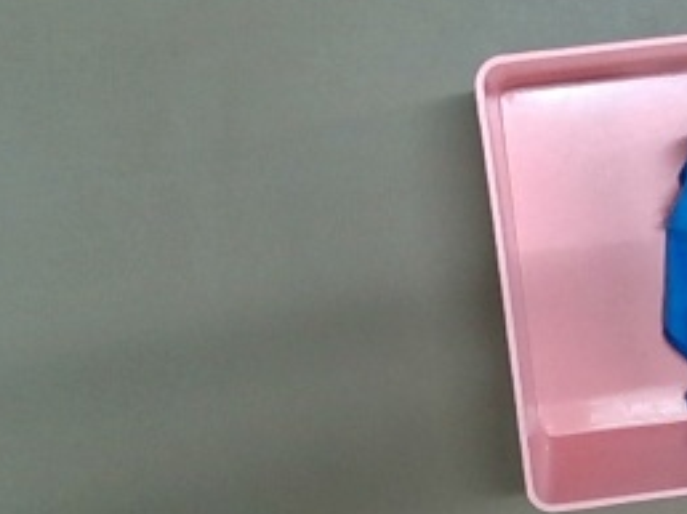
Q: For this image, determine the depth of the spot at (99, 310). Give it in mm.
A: 664 millimetres.
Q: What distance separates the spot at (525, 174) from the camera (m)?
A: 0.615 metres.
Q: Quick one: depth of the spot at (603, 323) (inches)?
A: 24.4 inches.
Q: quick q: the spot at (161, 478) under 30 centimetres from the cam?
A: No.
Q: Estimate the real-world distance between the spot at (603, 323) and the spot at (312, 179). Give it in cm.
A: 19.7 centimetres.
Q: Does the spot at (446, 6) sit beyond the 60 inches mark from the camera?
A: No.
